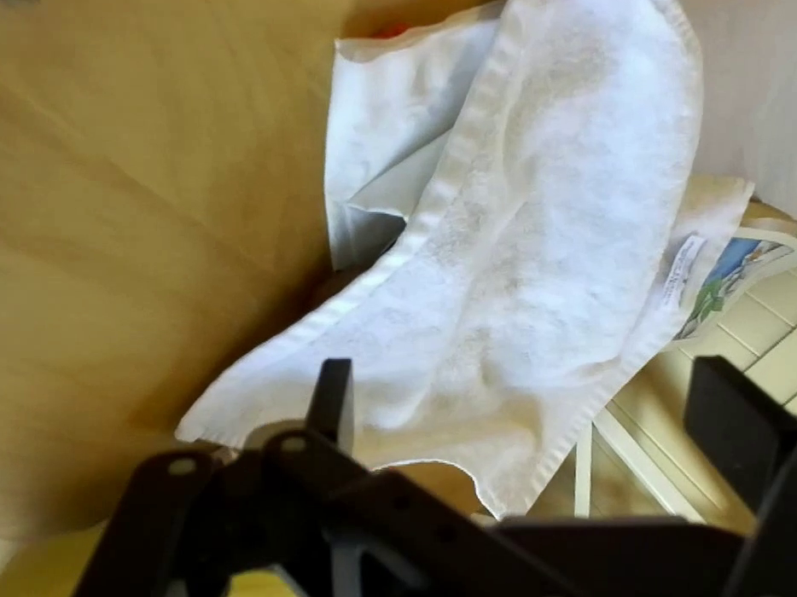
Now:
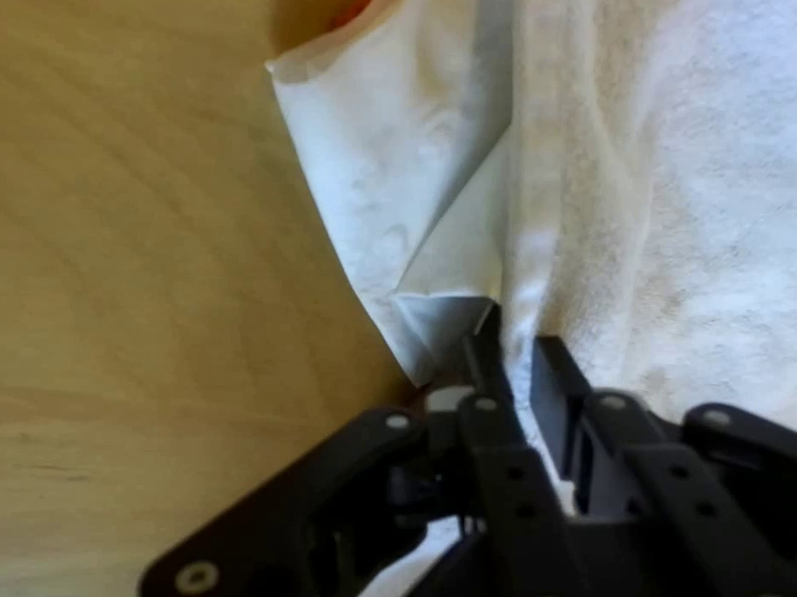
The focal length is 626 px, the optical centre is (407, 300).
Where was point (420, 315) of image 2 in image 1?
[355, 222]
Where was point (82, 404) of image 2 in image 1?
[142, 191]
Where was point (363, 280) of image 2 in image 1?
[332, 186]
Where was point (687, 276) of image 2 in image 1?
[527, 270]
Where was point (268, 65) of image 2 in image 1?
[336, 41]
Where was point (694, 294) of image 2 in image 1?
[527, 284]
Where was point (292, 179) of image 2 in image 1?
[318, 108]
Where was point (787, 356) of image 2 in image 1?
[568, 345]
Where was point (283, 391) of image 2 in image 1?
[256, 236]
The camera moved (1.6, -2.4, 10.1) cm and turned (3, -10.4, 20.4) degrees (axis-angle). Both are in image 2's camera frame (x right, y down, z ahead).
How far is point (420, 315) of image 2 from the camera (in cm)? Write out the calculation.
In image 1: (355, 222)
Lens distortion: small
Without the rotation = (355, 222) rotated by (-3, 10.4, -20.4) degrees = (448, 257)
Shift in y = 257 - 315 = -58 px
Pixels from centre = 257 - 300 = -43 px
Depth = (focal length * move down - pixels from centre * move ahead) / shift = (626 * (-2.4) - (-43) * 10.1) / (-58) = (-1502.4 - (-434.3)) / (-58) = -1068.1 / (-58) = 18.4 cm
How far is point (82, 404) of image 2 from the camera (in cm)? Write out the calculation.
In image 1: (142, 191)
Lens distortion: small
Without the rotation = (142, 191) rotated by (-3, 10.4, -20.4) degrees = (252, 303)
Shift in x = 252 - 82 = 170 px
Pixels from centre = 252 - 407 = -155 px
Depth = (focal length * move right - pixels from centre * move ahead) / shift = (626 * 1.6 - (-155) * 10.1) / 170 = (1001.6 - (-1565.5)) / 170 = 2567.1 / 170 = 15.1 cm
